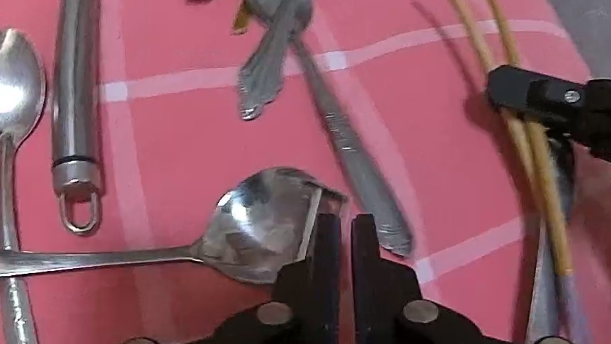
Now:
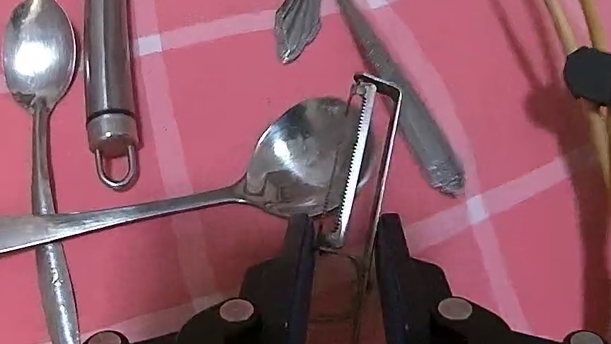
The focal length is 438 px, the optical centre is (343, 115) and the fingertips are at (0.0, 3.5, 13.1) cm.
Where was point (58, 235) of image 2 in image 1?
[21, 271]
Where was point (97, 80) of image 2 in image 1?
[65, 125]
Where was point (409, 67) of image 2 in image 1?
[366, 133]
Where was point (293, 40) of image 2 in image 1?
[255, 98]
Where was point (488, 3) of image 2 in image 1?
[444, 71]
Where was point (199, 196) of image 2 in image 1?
[159, 251]
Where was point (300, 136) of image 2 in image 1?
[258, 202]
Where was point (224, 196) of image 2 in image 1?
[183, 254]
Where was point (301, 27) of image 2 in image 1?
[264, 86]
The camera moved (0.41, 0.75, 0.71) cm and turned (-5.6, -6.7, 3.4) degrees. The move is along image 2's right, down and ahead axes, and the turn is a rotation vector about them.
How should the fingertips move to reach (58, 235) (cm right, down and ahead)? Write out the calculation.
In image 1: (21, 271)
Lens distortion: too large to triangulate
Depth ≈ 12.0 cm
Right of the camera ≈ -9.6 cm
Down from the camera ≈ 4.0 cm
Offset = (right, down, depth) - fingertips = (-9.6, 4.0, 12.0) - (0.0, 3.5, 13.1) = (-9.6, 0.5, -1.1) cm
Would the fingertips close on that exact spot? no
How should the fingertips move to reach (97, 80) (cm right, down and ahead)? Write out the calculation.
In image 1: (65, 125)
Lens distortion: too large to triangulate
Depth ≈ 14.0 cm
Right of the camera ≈ -8.9 cm
Down from the camera ≈ -1.3 cm
Offset = (right, down, depth) - fingertips = (-8.9, -1.3, 14.0) - (0.0, 3.5, 13.1) = (-8.9, -4.8, 0.9) cm
Would the fingertips close on that exact spot? no
